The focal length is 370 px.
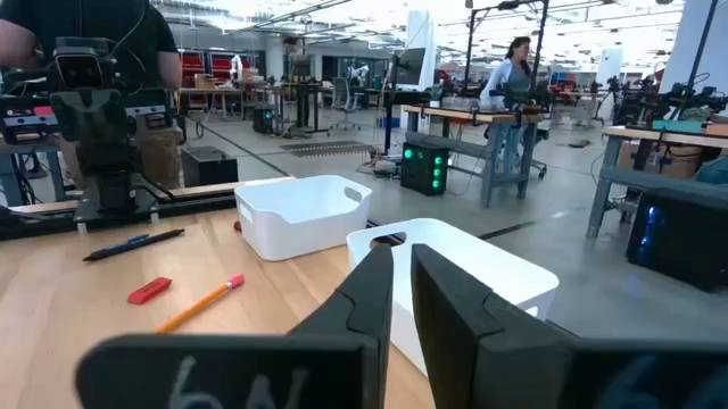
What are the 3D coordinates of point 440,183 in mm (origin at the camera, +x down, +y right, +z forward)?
(-197, 757, 3681)

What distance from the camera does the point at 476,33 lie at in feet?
14.296

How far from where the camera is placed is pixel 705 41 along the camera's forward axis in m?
3.138

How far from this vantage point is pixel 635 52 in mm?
4462

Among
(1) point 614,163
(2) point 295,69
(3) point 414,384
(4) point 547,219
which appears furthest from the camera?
(2) point 295,69

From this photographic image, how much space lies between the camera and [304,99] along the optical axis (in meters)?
5.234

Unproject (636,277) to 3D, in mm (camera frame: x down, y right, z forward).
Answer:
(447, 1627, 2189)

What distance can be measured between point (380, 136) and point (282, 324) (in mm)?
4852

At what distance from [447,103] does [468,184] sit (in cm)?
96.5

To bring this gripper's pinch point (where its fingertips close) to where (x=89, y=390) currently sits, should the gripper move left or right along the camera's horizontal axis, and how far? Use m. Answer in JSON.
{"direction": "left", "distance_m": 0.037}

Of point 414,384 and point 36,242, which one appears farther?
point 36,242

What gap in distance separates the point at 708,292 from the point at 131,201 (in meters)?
2.793

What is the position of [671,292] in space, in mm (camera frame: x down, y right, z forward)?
(501, 1719, 2045)

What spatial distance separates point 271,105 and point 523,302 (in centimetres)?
540.0

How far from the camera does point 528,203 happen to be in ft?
11.501

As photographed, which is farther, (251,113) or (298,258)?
(251,113)

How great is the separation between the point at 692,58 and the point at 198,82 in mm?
5425

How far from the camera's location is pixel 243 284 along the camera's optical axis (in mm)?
469

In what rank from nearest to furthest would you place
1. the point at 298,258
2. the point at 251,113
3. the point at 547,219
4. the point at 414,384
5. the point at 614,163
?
the point at 414,384 → the point at 298,258 → the point at 614,163 → the point at 547,219 → the point at 251,113

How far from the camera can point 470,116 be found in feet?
10.702

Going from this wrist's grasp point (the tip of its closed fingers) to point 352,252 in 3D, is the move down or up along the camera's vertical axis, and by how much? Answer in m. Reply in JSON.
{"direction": "down", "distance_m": 0.037}

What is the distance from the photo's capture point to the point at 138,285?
459 millimetres

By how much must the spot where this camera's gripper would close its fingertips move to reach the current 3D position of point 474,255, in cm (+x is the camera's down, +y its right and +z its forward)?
(4.2, 11.8, 32.2)

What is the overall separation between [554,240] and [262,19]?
4.569 m

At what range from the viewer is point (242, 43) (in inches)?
197.70

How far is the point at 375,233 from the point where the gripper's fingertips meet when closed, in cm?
35.0

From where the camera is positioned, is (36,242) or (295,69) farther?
(295,69)
